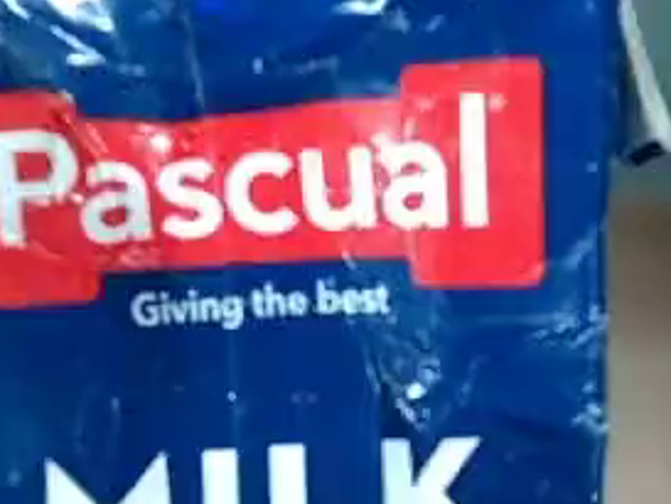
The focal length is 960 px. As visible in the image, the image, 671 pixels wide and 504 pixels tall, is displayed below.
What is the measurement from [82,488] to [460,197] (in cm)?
4.2

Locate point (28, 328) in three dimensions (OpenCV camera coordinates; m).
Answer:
(-0.026, 0.007, 0.083)

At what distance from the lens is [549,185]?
0.268 feet

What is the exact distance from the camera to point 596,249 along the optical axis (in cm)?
8.2

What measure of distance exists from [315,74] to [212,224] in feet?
0.050

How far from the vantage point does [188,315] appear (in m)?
0.084

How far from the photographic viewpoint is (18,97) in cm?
8.1

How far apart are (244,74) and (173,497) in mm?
37

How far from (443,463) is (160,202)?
0.110 ft

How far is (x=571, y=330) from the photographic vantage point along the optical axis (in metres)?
0.083

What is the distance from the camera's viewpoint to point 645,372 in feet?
1.056

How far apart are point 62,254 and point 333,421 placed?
0.090 ft

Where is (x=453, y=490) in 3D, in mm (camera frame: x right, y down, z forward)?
(11, 22, 84)

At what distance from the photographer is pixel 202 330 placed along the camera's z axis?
8.4 centimetres

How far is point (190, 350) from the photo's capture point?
0.084 metres

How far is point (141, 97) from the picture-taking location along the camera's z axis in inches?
3.22

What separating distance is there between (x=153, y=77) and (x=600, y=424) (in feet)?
0.162

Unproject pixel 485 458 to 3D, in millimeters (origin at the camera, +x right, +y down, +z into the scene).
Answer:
(14, 19, 84)
